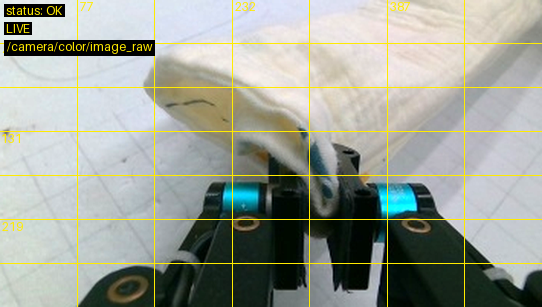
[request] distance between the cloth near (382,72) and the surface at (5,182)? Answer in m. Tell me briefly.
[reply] Just about 0.160 meters.
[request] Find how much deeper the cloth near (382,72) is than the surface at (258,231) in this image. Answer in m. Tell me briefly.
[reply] 0.074 meters more distance.
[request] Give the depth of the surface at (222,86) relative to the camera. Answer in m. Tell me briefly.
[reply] Somewhere near 0.101 meters.
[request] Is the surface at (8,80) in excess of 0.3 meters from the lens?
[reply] nope
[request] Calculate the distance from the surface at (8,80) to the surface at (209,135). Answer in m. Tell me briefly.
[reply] Roughly 0.115 meters in a straight line.
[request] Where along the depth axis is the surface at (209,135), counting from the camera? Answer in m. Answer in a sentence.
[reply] The depth is 0.125 meters.
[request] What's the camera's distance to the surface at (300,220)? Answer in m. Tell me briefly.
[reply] Somewhere near 0.080 meters.
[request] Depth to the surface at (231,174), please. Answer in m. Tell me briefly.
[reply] Somewhere near 0.141 meters.
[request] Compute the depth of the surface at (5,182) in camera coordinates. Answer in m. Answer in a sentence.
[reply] Its depth is about 0.131 meters.
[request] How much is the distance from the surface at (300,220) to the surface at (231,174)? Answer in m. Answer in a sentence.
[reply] I get 0.065 meters.
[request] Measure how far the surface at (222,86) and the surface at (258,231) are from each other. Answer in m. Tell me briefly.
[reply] Around 0.051 meters, point to point.
